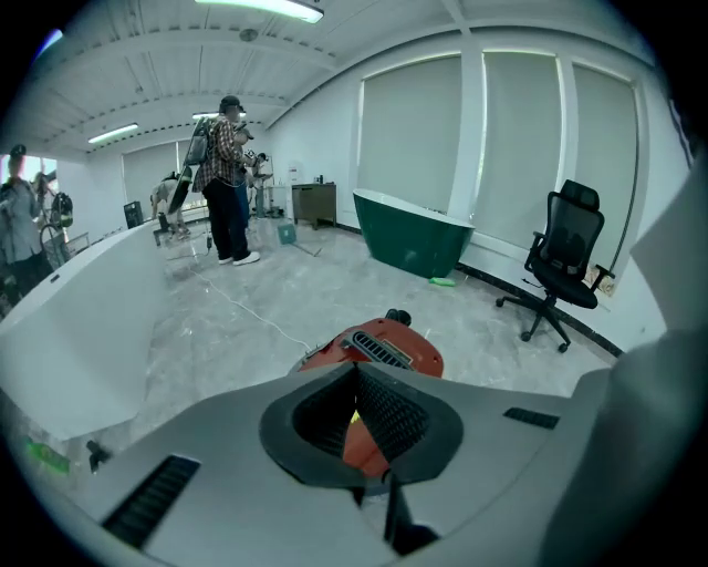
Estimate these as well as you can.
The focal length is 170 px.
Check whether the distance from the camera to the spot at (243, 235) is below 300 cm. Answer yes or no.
yes
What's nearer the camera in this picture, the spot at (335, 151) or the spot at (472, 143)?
the spot at (472, 143)
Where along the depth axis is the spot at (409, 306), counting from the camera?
110 cm
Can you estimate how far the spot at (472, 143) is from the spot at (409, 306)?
175 cm
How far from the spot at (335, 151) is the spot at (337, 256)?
208 cm
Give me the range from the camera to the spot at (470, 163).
127 cm
